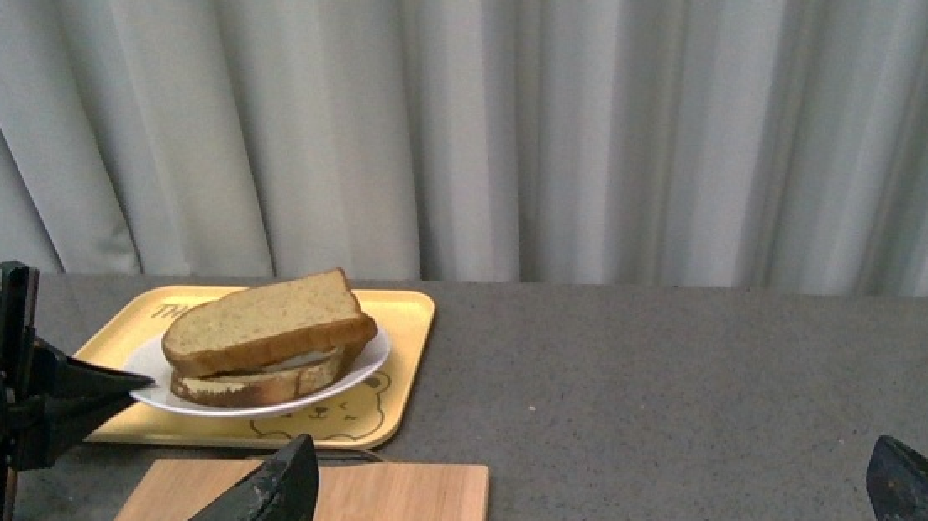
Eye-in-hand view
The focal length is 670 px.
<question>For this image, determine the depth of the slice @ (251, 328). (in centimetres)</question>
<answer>50.0 centimetres</answer>
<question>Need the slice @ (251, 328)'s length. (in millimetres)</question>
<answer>145 millimetres</answer>
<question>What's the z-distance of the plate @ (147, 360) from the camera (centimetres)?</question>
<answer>55.0 centimetres</answer>
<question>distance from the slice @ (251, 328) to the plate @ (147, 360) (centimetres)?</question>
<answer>12.2 centimetres</answer>
